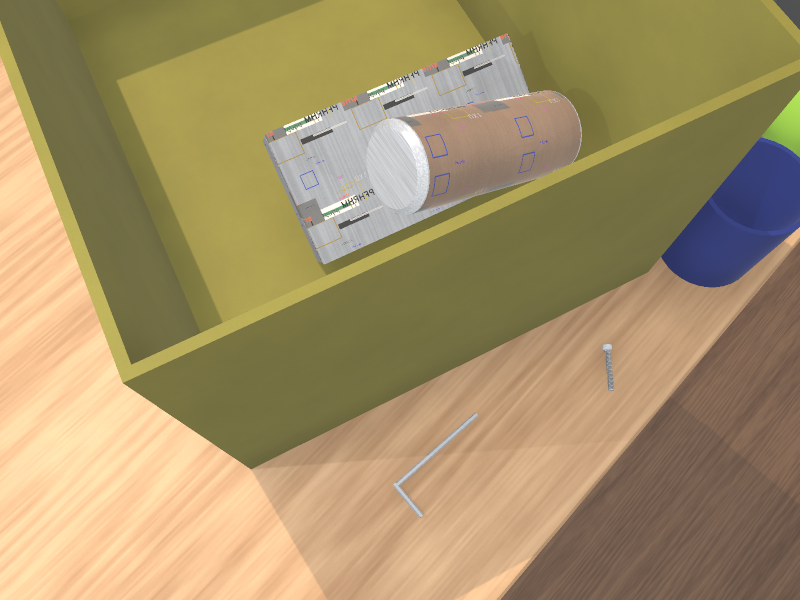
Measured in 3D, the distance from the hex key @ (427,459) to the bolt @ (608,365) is thirteen centimetres.
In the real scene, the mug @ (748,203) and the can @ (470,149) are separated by twenty-three centimetres, point to point.
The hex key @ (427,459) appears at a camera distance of forty-four centimetres.
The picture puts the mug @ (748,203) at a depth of forty-nine centimetres.
